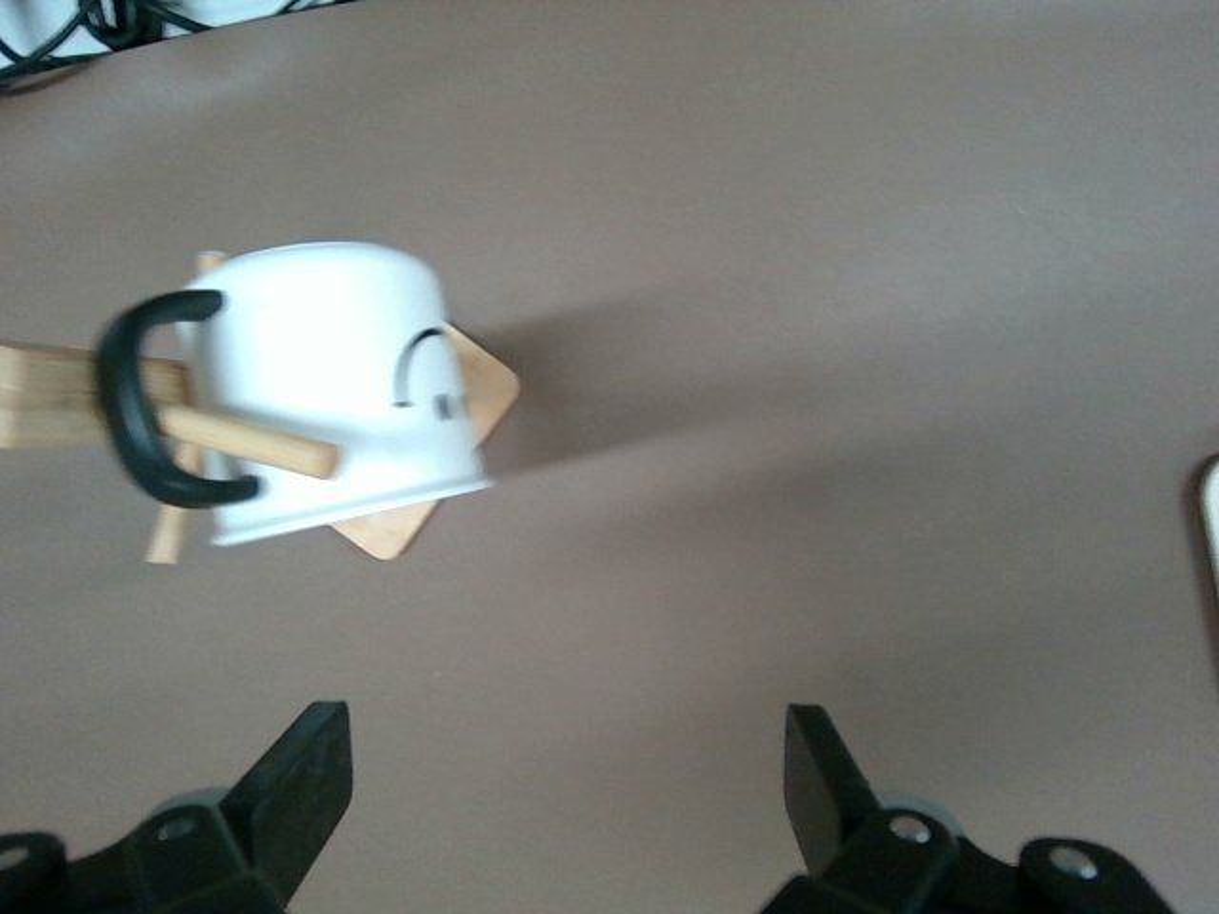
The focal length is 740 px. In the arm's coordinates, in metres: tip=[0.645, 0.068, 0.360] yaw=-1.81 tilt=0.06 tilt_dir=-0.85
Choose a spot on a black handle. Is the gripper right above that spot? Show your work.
Black handle: at (128, 414)
Going straight down, the gripper lands at: (584, 533)
Offset right in the image ≈ -0.119 m
Offset up in the image ≈ 0.077 m
Image right, in the arm's axes = (cos(yaw), sin(yaw)) = (cos(-1.81), sin(-1.81)) = (-0.237, -0.972)
Image up, in the arm's axes = (-sin(yaw), cos(yaw)) = (0.972, -0.237)
Move = offset right × image right + offset up × image up = -0.119 × (-0.237, -0.972) + 0.077 × (0.972, -0.237) = (0.103, 0.097) m
Target = tip + move = (0.645, 0.068) + (0.103, 0.097) = (0.748, 0.165) m
Distance to move = √(0.103² + 0.097²) = 0.141 m
Lined up (within 0.02 m)? 0.141 ≥ 0.02, so no
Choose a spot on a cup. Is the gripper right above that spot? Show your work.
Cup: at (315, 341)
Going straight down, the gripper lands at: (584, 533)
Offset right in the image ≈ -0.079 m
Offset up in the image ≈ 0.100 m
Image right, in the arm's axes = (cos(yaw), sin(yaw)) = (cos(-1.81), sin(-1.81)) = (-0.237, -0.972)
Image up, in the arm's axes = (-sin(yaw), cos(yaw)) = (0.972, -0.237)
Move = offset right × image right + offset up × image up = -0.079 × (-0.237, -0.972) + 0.100 × (0.972, -0.237) = (0.116, 0.053) m
Target = tip + move = (0.645, 0.068) + (0.116, 0.053) = (0.761, 0.121) m
Distance to move = √(0.116² + 0.053²) = 0.128 m
Lined up (within 0.02 m)? 0.128 ≥ 0.02, so no
